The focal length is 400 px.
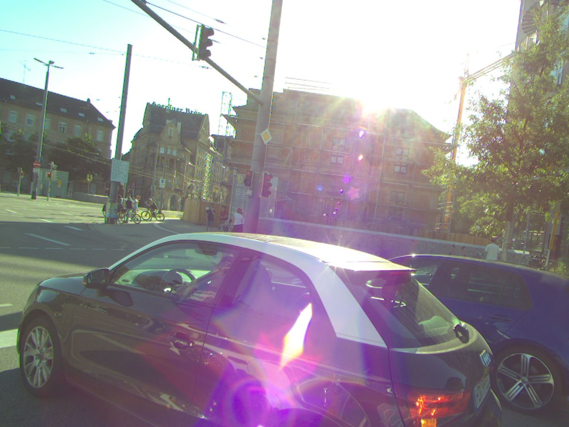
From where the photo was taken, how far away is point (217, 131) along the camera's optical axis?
1487 inches

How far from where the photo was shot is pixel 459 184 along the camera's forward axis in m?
10.3

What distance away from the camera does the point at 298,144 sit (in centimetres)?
3858

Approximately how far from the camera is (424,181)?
36891 mm

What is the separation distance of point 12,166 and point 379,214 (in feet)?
224

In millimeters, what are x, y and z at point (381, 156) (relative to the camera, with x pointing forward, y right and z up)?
(37609, 9331, 5247)

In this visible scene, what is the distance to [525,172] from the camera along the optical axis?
8230 millimetres

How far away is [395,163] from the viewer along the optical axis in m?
37.0

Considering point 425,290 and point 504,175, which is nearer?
point 425,290

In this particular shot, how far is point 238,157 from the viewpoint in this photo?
128 ft

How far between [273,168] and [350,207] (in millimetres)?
7976

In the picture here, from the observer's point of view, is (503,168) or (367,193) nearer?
(503,168)

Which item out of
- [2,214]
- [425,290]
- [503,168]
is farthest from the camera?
[2,214]

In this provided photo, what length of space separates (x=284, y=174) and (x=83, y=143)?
54264 millimetres

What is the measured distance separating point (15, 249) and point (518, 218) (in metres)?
13.2

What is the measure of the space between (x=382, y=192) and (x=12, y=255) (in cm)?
3162

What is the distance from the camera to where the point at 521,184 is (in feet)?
27.9

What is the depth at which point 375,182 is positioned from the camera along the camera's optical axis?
1466 inches

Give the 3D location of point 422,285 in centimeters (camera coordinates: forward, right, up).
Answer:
(270, 97, -49)

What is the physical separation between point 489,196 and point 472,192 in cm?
56

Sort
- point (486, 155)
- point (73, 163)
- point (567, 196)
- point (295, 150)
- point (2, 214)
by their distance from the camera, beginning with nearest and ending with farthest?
1. point (567, 196)
2. point (486, 155)
3. point (2, 214)
4. point (295, 150)
5. point (73, 163)

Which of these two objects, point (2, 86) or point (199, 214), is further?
point (2, 86)

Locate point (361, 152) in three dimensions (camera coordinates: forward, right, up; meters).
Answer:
(37.08, 7.32, 5.45)
